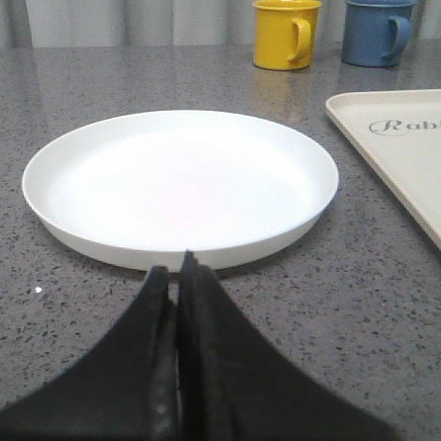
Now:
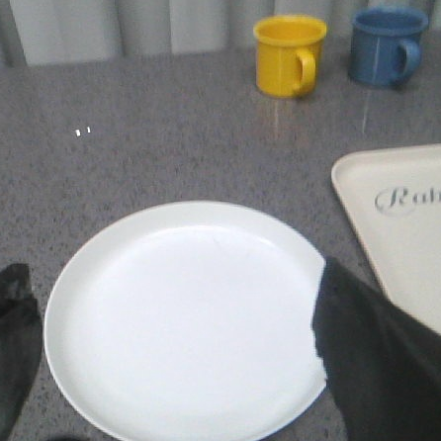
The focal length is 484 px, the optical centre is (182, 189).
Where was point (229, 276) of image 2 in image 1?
[220, 168]
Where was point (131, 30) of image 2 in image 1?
[136, 22]
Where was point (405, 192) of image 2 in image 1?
[399, 122]
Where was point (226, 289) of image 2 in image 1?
[217, 176]
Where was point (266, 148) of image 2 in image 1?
[261, 97]
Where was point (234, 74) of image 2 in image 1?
[233, 57]
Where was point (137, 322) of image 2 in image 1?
[122, 195]
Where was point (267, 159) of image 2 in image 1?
[262, 102]
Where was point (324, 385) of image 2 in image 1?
[317, 219]
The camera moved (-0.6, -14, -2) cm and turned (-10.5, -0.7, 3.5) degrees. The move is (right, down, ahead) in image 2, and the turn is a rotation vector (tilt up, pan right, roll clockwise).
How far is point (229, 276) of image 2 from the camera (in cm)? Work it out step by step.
Same point in image 1: (220, 168)
Lens distortion: small
Corrected for the turn = (220, 168) rotated by (10.5, 0.7, -3.5) degrees = (223, 75)
Parallax in y = 75 - 276 = -201 px
Pixels from centre = 75 - 189 = -114 px
Depth = (focal length × move down - pixels from centre × move ahead) / parallax = (484 × (-14) - (-114) × (-2)) / (-201) = (-6776 - 228) / (-201) = -7004 / (-201) = 34.8 cm
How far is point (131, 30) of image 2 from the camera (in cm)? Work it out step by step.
Same point in image 1: (136, 22)
Lens distortion: small
Corrected for the turn = (136, 22) rotated by (10.5, 0.7, -3.5) degrees = (124, -82)
Parallax in y = -82 - 30 = -112 px
Pixels from centre = -82 - 189 = -271 px
Depth = (focal length × move down - pixels from centre × move ahead) / parallax = (484 × (-14) - (-271) × (-2)) / (-112) = (-6776 - 542) / (-112) = -7318 / (-112) = 65.3 cm
